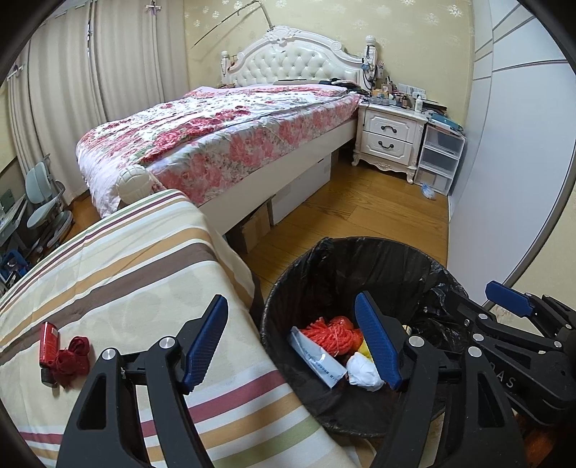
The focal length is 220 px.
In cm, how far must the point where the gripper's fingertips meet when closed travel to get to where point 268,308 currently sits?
11.8

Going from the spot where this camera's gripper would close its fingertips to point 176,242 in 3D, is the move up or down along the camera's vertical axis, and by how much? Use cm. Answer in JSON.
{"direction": "up", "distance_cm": 3.4}

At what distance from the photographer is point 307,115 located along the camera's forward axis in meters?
0.935

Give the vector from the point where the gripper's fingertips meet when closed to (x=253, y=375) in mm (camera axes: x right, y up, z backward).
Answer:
(-25, -55, 3)

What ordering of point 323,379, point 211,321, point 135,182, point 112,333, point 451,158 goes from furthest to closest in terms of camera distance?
point 451,158
point 135,182
point 323,379
point 112,333
point 211,321

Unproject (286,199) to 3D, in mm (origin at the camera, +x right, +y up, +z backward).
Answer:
(-24, 232, -1181)

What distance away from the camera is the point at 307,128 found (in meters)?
0.986

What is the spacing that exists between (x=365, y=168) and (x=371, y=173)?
0.085 metres

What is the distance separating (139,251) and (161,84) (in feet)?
9.978

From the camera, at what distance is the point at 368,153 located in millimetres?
1580

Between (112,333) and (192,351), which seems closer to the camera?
(192,351)

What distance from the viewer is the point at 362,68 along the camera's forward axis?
1382 mm

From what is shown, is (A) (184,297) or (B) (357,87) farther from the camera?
(B) (357,87)

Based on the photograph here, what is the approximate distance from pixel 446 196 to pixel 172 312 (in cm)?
189.6

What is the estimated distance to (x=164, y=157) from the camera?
19.56 inches

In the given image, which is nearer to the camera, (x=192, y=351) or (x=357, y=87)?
(x=192, y=351)

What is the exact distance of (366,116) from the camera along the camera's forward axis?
4.571 ft

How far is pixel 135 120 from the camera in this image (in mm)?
1239

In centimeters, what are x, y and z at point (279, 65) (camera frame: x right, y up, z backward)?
(-11.9, 181.7, -173.8)

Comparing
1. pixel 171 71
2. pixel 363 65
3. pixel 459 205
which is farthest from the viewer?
pixel 171 71

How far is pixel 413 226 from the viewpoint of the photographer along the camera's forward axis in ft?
3.840

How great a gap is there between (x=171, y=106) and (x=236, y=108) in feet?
4.405

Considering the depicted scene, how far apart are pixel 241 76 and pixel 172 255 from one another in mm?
2716

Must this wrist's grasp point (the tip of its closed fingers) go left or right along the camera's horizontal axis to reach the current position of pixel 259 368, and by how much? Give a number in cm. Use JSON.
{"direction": "left", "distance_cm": 2.1}

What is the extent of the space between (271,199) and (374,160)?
1033 mm

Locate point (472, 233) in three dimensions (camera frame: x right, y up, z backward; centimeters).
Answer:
(76.4, 3.9, -69.7)

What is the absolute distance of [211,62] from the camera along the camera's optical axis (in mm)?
2124
